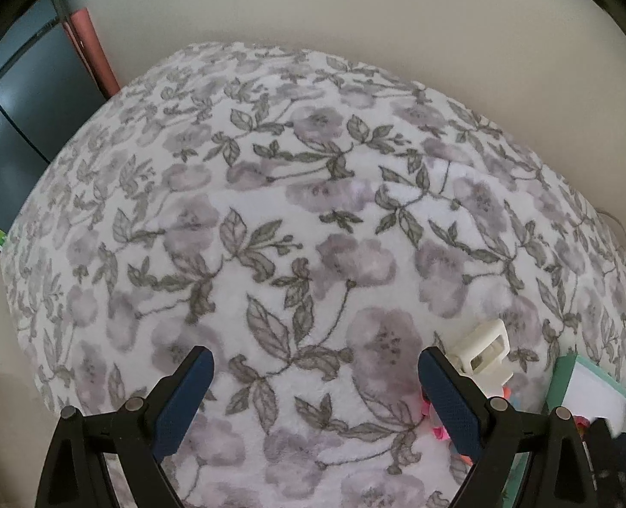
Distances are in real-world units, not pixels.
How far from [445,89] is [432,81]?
0.024m

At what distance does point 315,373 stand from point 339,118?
0.278 meters

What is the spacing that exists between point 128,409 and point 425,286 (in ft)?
0.711

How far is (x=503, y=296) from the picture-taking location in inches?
7.51

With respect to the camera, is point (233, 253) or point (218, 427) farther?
point (233, 253)

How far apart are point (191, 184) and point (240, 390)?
21.2 centimetres

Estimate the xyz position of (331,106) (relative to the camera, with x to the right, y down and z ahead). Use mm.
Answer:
(23, -192, 302)

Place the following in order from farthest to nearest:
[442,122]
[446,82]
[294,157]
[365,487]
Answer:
[446,82]
[442,122]
[294,157]
[365,487]

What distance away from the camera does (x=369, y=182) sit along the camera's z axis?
23.4 cm

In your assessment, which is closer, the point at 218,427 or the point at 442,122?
the point at 218,427

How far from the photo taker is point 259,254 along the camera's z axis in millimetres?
222

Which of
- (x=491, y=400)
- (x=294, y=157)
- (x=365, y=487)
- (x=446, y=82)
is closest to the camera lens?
(x=491, y=400)

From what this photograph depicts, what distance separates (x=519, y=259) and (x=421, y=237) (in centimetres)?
11.9

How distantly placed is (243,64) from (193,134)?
0.650ft

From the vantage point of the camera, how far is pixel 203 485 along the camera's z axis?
0.467 ft

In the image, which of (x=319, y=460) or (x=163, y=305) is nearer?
(x=319, y=460)

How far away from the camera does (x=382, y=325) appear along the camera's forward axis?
197 mm

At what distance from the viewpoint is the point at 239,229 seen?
0.228 m

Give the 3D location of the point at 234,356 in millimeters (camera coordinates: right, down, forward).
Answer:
(-62, 80, 189)

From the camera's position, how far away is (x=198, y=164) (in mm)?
270

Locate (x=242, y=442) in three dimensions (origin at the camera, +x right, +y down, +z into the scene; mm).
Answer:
(-56, 146, 161)

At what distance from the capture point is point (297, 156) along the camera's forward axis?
267 mm

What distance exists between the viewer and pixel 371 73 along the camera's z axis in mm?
340
